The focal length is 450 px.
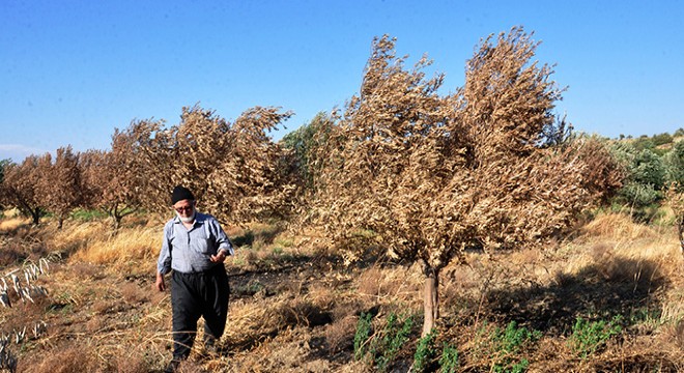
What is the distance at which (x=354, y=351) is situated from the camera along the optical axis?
4.84 meters

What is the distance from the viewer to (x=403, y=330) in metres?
4.74

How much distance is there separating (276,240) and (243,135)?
6.96 m

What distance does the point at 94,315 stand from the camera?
6695 millimetres

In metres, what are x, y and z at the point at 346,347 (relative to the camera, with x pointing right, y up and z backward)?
(0.05, -1.81, -5.07)

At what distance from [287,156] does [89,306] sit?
4.14 metres

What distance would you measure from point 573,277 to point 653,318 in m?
2.26

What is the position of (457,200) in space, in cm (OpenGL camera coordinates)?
(101, -12, -396)

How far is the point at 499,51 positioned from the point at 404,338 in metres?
4.07

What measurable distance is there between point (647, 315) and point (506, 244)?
2.69m

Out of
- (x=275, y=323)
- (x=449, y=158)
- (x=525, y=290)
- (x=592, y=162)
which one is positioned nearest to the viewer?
(x=449, y=158)

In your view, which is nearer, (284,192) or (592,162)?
(284,192)

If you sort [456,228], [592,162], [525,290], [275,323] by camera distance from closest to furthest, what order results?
[456,228], [275,323], [525,290], [592,162]

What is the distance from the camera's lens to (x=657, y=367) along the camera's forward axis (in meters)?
4.16

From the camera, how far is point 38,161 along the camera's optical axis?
22.7 metres

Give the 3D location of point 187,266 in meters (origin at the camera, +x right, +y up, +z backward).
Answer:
(-1.60, -0.83, -4.66)

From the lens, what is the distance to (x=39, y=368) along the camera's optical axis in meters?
4.13

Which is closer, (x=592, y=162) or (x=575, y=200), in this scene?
(x=575, y=200)

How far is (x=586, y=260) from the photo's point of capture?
338 inches

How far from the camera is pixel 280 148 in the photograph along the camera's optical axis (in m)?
8.32

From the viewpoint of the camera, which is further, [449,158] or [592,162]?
[592,162]

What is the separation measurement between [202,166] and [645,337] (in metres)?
7.12

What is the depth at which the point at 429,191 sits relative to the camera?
4.29 meters
